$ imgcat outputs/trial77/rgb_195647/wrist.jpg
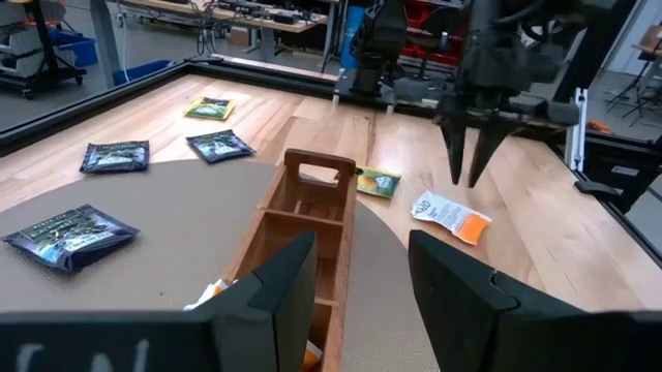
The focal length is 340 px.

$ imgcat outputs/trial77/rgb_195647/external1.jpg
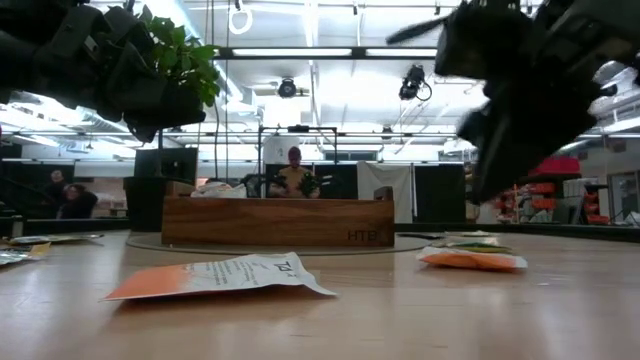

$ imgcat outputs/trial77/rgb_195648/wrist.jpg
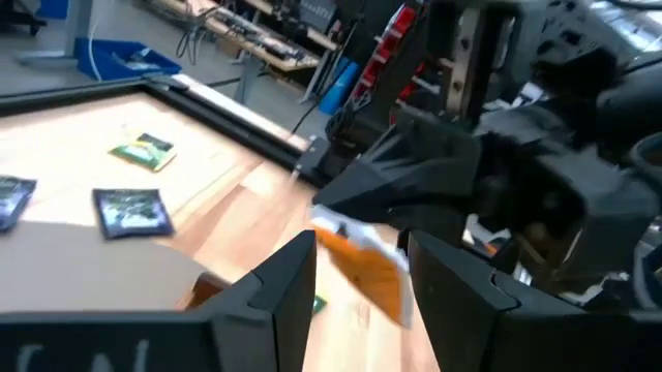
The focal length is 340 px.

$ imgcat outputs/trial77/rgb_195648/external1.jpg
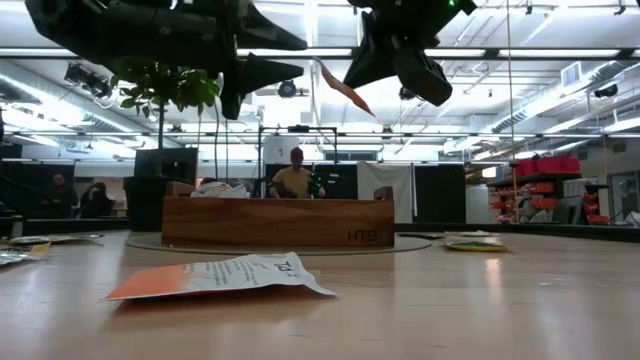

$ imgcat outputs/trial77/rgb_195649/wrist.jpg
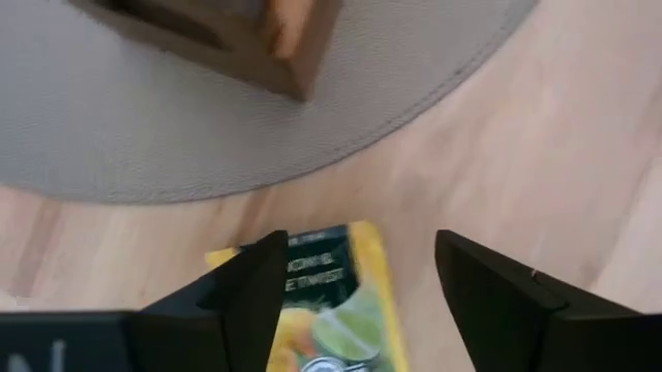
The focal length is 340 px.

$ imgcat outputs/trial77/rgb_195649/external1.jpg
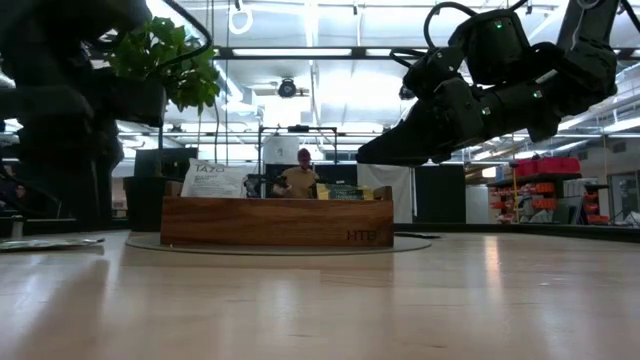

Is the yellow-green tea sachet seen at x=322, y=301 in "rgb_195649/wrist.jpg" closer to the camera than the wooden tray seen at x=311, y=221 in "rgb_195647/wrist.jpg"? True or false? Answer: true
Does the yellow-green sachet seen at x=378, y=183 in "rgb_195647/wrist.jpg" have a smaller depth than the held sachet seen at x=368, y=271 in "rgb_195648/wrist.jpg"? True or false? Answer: false
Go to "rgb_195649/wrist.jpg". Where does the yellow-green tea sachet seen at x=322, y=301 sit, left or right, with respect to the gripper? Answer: left
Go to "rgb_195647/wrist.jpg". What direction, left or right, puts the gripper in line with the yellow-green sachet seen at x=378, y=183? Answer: right
